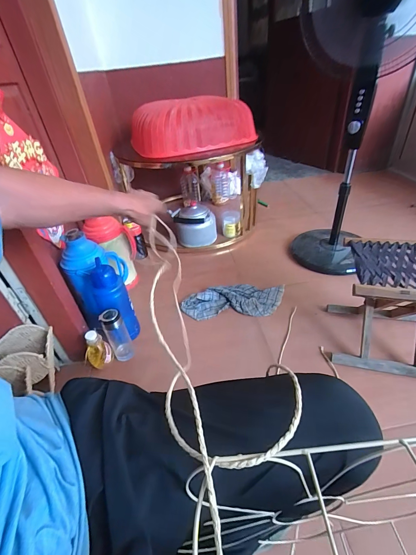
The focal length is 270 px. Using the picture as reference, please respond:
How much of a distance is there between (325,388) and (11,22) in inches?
48.30

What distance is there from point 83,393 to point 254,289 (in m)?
0.835

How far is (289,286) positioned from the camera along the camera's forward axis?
3.734 ft

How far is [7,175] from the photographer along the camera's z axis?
386 millimetres

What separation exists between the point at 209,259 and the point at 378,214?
40.27 inches

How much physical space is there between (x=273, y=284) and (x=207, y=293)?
29.5cm

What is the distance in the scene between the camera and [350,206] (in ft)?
5.272

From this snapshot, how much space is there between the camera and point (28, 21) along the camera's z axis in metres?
0.812

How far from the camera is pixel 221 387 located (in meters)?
0.340

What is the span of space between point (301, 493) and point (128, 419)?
20.0 cm

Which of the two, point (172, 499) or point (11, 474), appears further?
point (172, 499)

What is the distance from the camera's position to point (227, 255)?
137.2cm

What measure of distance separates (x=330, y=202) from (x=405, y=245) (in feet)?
3.345

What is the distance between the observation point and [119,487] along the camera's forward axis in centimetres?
26.8

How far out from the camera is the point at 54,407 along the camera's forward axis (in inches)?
13.75

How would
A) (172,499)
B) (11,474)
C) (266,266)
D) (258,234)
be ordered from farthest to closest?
(258,234) > (266,266) > (172,499) > (11,474)

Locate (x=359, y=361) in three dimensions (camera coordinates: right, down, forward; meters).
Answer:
(0.450, 0.247, 0.808)

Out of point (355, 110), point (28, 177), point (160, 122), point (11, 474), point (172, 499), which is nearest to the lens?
point (11, 474)

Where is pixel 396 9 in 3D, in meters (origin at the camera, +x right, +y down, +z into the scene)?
(0.521, -0.740, 0.753)

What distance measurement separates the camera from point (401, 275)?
687 millimetres

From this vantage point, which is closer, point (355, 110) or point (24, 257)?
point (24, 257)

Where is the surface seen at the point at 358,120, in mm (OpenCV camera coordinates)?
(511, -535, 928)

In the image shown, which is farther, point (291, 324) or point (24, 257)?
point (291, 324)
